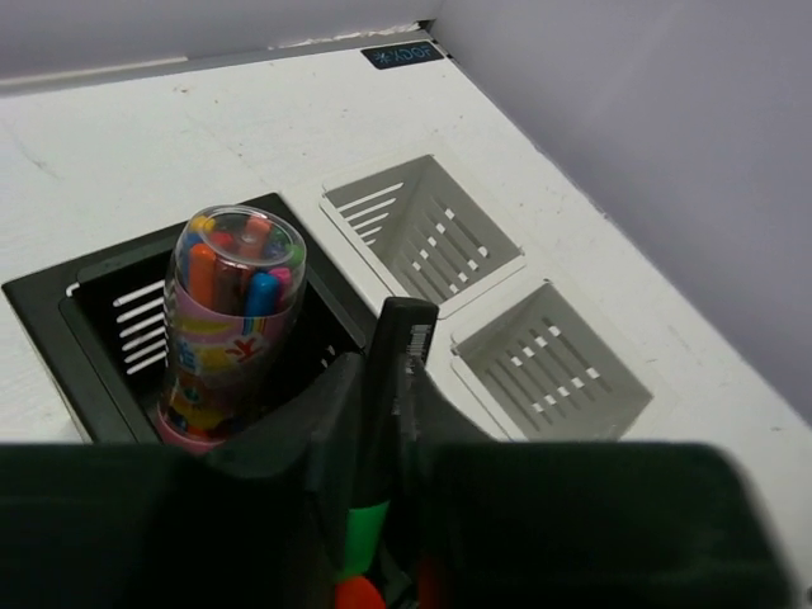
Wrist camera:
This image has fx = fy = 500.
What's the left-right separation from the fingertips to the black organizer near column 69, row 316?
10.1 centimeters to the left.

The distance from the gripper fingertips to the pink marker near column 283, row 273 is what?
About 5.1 centimeters.

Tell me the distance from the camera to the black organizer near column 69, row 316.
About 16.0 centimeters.

